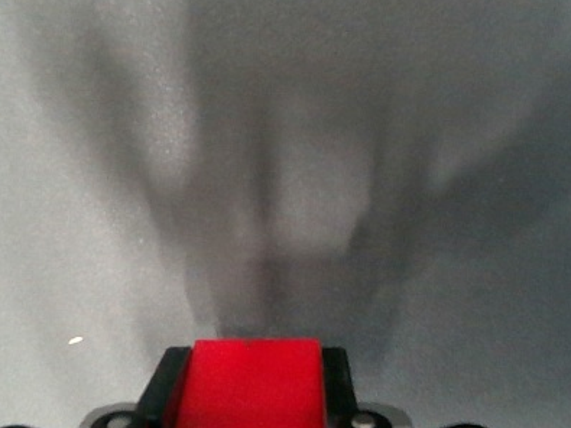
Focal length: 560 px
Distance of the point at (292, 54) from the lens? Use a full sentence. Relative to the camera, the point at (292, 54) sits at a depth of 0.123 meters.
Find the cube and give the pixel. (249, 421)
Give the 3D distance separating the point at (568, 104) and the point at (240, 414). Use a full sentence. A straight line from the point at (568, 104) to the point at (240, 414) would be 0.105 meters long.
